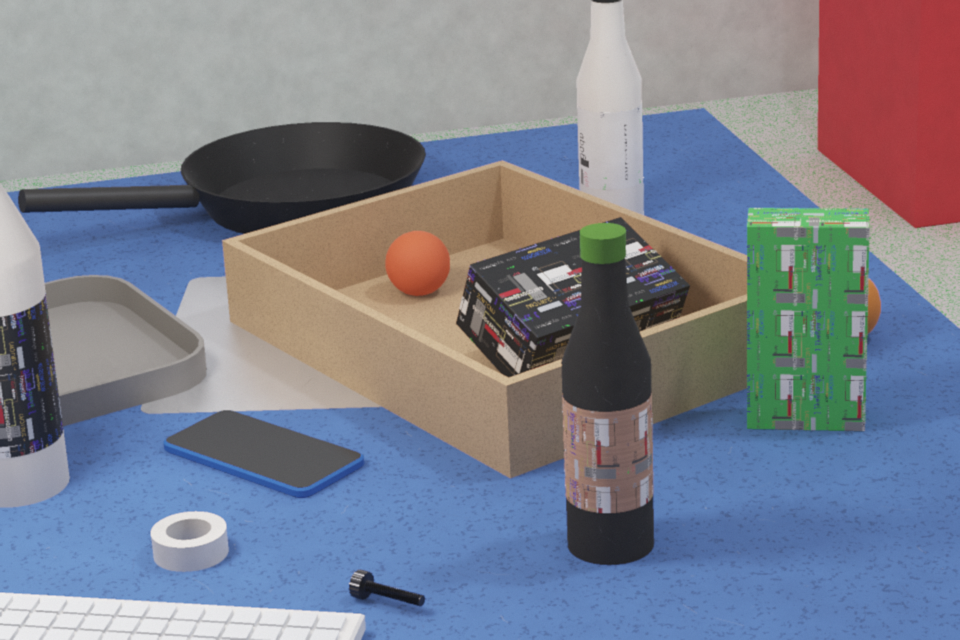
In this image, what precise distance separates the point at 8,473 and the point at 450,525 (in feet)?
1.071

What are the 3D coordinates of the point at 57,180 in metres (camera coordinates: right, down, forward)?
(-0.944, -0.312, 5.080)

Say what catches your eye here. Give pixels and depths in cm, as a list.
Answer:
- bolt [368,586]: 150.7 cm
- pan [264,176]: 230.6 cm

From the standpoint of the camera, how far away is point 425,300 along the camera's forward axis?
198.3 cm

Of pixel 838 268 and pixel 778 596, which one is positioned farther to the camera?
pixel 838 268

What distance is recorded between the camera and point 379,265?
2.035m

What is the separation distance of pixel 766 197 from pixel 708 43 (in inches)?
126.38

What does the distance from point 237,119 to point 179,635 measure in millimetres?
3789

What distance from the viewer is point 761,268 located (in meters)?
1.673

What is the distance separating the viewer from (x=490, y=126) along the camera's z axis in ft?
17.381

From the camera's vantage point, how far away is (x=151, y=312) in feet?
6.398

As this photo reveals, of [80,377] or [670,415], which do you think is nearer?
[670,415]

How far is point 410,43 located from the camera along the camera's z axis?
17.019ft

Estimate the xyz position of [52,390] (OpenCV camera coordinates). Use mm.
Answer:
(-312, 51, 1656)

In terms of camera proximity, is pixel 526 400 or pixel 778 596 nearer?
pixel 778 596

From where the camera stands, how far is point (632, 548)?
5.053 ft

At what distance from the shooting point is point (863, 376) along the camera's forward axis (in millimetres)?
1695

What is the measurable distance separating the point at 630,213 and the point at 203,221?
46.9cm
